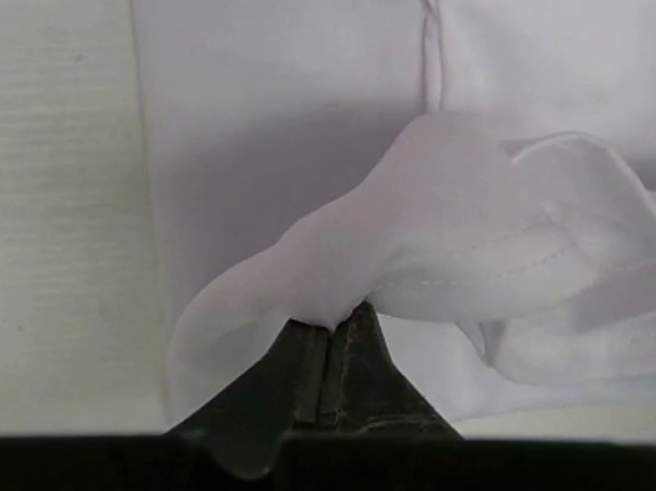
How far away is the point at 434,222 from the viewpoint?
14.1cm

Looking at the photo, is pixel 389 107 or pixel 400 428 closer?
pixel 400 428

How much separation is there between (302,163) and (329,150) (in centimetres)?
1.0

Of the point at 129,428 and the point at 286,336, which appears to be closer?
the point at 286,336

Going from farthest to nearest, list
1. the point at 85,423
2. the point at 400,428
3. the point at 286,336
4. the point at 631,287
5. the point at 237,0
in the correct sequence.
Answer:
the point at 85,423
the point at 237,0
the point at 631,287
the point at 286,336
the point at 400,428

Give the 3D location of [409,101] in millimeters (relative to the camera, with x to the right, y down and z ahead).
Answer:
(29, -50, 247)

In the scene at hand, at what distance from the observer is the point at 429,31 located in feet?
0.781

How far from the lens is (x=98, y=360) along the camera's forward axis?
0.259 metres

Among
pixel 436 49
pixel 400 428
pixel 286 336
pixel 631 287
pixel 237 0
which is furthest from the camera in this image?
pixel 436 49

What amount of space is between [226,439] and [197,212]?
0.173m

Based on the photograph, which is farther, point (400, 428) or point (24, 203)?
point (24, 203)

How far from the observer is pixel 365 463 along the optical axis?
1.34 inches

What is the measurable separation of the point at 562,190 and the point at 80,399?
18.8 cm

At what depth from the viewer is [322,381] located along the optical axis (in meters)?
0.099

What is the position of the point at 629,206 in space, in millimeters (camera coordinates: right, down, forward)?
(73, -9, 168)

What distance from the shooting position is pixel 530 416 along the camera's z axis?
1.047ft

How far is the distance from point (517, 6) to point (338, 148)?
79 mm

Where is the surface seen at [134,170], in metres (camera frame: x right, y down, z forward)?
(-0.063, -0.025, 0.234)

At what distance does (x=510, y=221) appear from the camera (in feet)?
0.482

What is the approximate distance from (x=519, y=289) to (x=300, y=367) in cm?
6.1

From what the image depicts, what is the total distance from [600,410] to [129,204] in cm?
23.4

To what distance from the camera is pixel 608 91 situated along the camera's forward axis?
10.36 inches

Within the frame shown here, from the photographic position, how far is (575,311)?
17.8 centimetres
